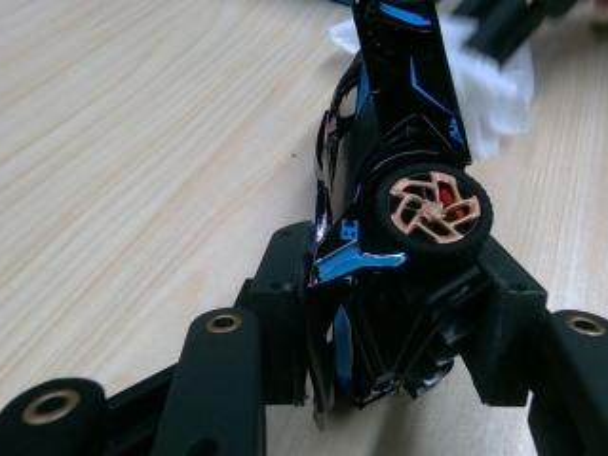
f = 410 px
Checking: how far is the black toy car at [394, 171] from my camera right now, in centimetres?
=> roughly 8.1 cm
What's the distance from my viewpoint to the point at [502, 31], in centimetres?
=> roughly 16.9 cm
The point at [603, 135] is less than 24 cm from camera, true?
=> yep
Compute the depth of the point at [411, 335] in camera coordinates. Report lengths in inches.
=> roughly 3.0 in
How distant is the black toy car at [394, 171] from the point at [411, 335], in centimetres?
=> roughly 3.2 cm
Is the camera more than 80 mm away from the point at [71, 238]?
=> yep
